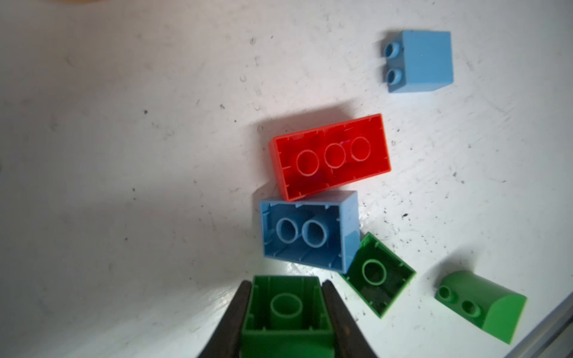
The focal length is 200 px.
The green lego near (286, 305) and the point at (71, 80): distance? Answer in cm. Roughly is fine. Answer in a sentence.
Measured in 3D, the distance from the green lego near (286, 305) to the point at (71, 80) is 14 cm.

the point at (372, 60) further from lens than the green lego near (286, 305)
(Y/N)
Y

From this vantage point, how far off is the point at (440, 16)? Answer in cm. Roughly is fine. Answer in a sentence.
The z-distance from the camera to the point at (440, 16) is 15 cm.

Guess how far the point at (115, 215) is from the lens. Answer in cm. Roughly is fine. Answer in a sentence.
In this image, the depth of the point at (115, 215) is roughly 11 cm.

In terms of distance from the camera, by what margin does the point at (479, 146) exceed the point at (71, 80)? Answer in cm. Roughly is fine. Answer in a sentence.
From the viewpoint, the point at (479, 146) is farther than the point at (71, 80) by approximately 6 cm.

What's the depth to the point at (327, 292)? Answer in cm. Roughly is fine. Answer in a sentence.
Relative to the camera, the point at (327, 292) sits at a depth of 8 cm.

